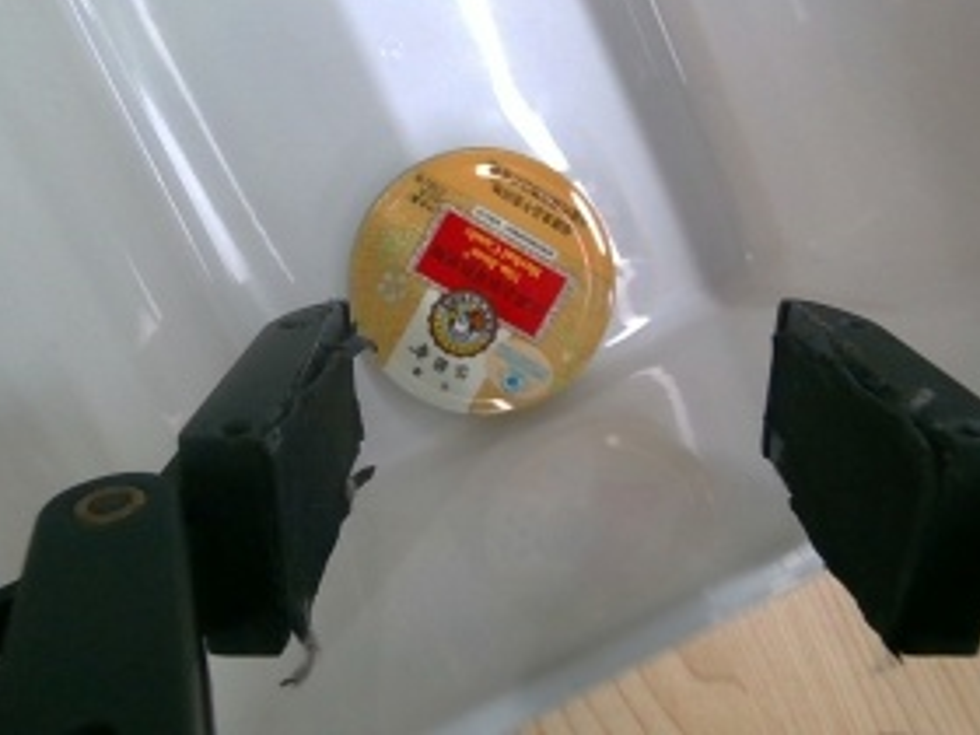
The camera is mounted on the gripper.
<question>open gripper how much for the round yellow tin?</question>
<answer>Probably around 7.2 cm.</answer>
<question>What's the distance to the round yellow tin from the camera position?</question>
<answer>About 20.7 cm.</answer>
